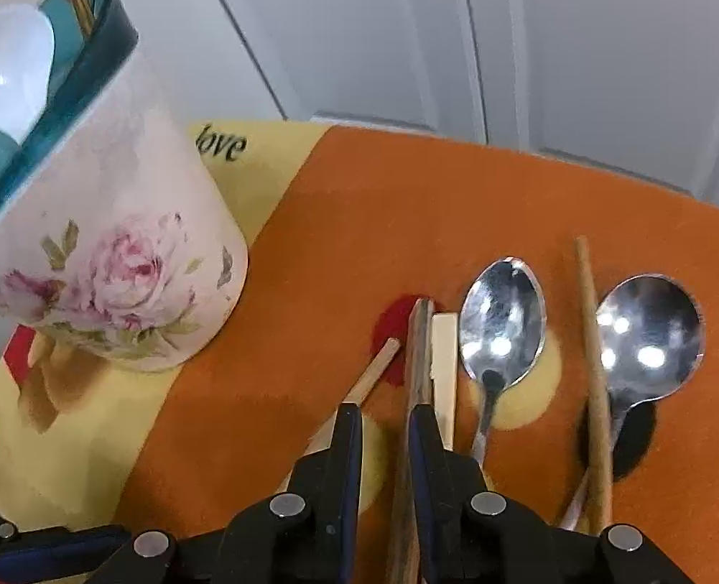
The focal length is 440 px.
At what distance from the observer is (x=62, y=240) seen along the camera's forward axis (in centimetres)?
10.7

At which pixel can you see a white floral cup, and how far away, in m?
(114, 256), 0.125 m

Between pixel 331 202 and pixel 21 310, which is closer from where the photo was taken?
pixel 21 310

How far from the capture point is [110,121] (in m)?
0.105

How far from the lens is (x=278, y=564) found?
0.065 meters

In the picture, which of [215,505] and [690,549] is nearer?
[690,549]

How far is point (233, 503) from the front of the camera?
14.5 centimetres

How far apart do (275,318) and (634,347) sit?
13.5cm

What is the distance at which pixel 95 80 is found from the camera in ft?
0.314

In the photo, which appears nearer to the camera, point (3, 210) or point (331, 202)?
point (3, 210)

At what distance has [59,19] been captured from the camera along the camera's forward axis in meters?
0.129

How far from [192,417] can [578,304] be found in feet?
0.515

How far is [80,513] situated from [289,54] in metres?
0.779

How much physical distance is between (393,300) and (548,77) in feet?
1.692

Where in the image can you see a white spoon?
(9,72)

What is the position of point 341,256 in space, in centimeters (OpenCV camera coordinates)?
(-0.8, -1.5, 18.7)

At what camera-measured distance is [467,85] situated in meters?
0.605

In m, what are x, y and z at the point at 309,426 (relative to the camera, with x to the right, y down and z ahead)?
(-0.018, 0.048, 0.153)

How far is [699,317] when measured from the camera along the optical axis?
0.112m
